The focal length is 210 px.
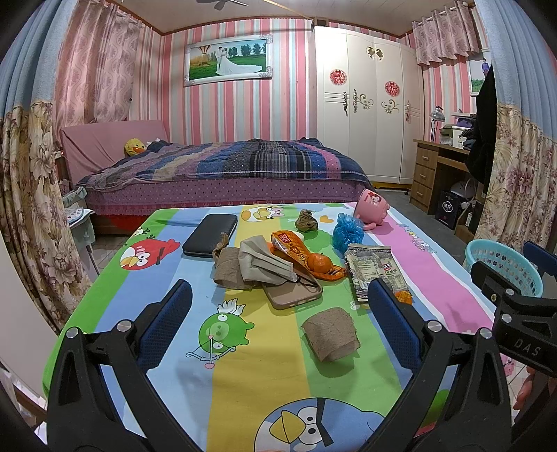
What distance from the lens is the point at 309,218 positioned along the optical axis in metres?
0.449

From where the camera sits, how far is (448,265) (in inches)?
12.72

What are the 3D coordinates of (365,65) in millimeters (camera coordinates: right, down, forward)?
(1091, -1958, 2023)

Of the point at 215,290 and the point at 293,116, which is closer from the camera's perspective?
the point at 215,290

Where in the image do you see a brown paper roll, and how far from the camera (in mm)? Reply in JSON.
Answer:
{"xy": [331, 338], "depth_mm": 192}

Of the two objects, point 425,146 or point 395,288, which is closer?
point 395,288

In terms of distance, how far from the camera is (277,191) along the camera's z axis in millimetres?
1225

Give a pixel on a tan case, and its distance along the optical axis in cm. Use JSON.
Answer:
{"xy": [292, 294], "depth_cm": 29.0}

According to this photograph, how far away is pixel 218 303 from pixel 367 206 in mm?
377

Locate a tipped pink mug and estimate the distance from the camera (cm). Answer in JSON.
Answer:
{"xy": [374, 209], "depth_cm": 46.1}

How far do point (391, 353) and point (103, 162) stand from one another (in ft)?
7.763

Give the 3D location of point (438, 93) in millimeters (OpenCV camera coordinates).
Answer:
(2101, -1682, 1837)

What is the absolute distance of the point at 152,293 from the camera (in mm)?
280

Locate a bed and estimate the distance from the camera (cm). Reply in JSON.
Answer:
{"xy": [226, 174], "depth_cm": 118.8}

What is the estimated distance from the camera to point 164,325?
0.245 ft

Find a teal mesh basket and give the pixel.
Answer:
(505, 266)

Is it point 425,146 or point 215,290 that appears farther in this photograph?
point 425,146

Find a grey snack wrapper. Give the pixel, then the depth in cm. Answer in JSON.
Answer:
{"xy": [374, 269], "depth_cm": 31.0}

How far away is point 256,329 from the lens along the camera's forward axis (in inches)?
9.32

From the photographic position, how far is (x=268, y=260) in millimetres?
297

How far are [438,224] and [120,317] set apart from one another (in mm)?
2261

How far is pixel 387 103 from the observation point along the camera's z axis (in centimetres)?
221.0

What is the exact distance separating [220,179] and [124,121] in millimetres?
1846
